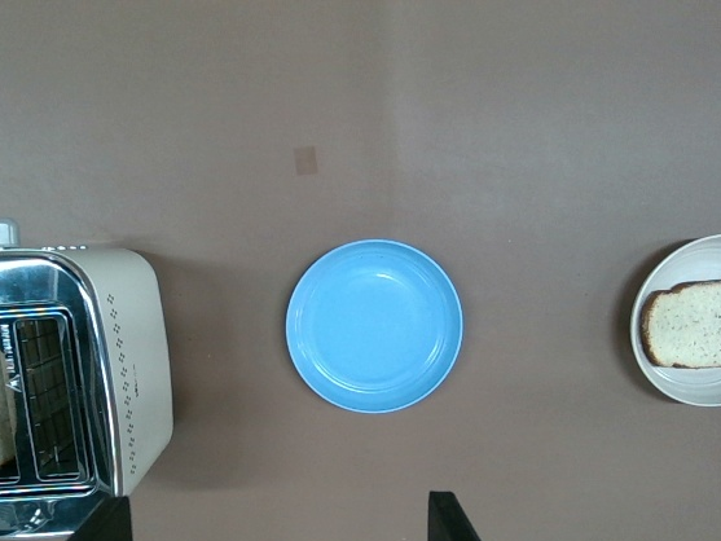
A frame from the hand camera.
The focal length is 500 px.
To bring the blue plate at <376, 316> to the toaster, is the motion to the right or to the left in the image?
left

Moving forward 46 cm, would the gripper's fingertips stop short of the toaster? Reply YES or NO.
NO.

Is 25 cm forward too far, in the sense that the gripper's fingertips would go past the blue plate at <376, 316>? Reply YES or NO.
NO.

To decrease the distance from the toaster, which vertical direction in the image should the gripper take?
up

